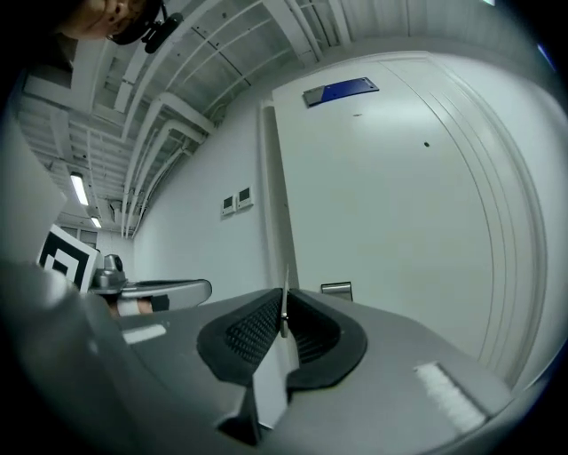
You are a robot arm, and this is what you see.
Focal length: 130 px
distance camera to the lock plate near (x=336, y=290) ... 28.8 cm.
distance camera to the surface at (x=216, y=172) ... 70.3 cm.
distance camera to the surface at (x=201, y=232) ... 68.8 cm.
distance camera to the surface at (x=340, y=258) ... 29.9 cm.
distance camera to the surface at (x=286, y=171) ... 39.3 cm.
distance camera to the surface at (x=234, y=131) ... 70.5 cm.
